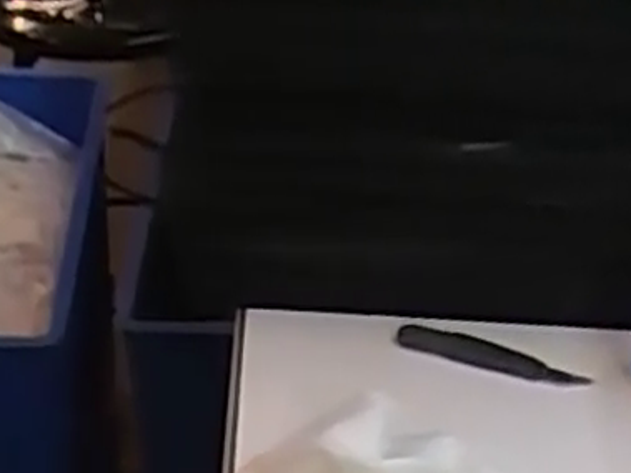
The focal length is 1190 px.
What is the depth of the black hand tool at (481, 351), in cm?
52.4
